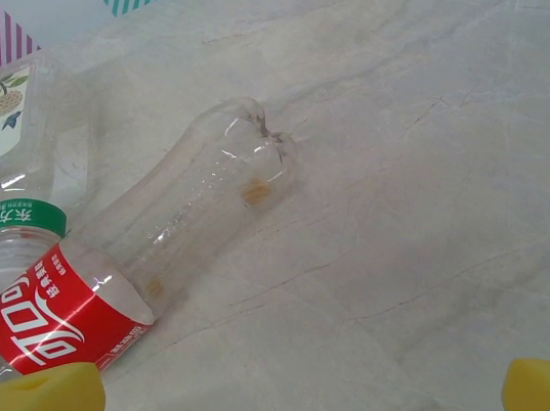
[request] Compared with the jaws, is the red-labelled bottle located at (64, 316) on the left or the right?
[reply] Left
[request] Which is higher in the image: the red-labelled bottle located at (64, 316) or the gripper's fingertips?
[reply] The red-labelled bottle located at (64, 316)
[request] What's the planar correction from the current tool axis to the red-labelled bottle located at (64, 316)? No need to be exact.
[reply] 10 centimeters left, 4 centimeters down
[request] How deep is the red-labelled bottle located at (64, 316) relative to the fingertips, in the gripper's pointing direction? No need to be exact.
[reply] 7 centimeters
